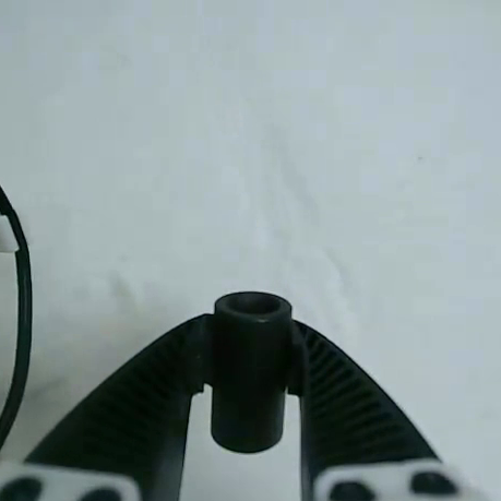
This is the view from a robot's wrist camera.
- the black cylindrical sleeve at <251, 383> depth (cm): 12.2
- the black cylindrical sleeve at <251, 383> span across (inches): 0.7
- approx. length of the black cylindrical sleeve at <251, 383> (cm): 4.1
